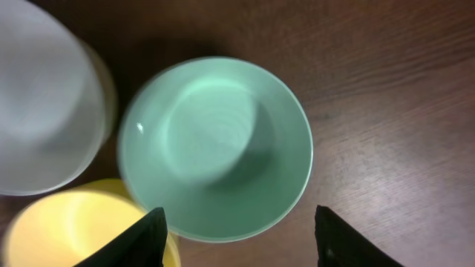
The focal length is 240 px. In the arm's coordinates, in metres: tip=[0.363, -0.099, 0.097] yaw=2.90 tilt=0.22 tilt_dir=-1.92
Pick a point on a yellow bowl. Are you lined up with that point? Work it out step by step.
Yellow bowl: pixel (68, 225)
Spot straight below the gripper: (232, 149)
Error right in the image ≈ -0.142 m
Error up in the image ≈ -0.068 m
Image right, in the arm's axes = (cos(yaw), sin(yaw)) = (cos(2.90), sin(2.90)) = (-0.971, 0.239)
Image up, in the arm's axes = (-sin(yaw), cos(yaw)) = (-0.239, -0.971)
Move = error right × image right + error up × image up = -0.142 × (-0.971, 0.239) + (-0.068) × (-0.239, -0.971) = (0.154, 0.032) m
Target = tip + move = (0.363, -0.099) + (0.154, 0.032) = (0.517, -0.067) m
Distance to move = √(0.154² + 0.032²) = 0.157 m
Lined up (within 0.02 m)? 0.157 ≥ 0.02, so no
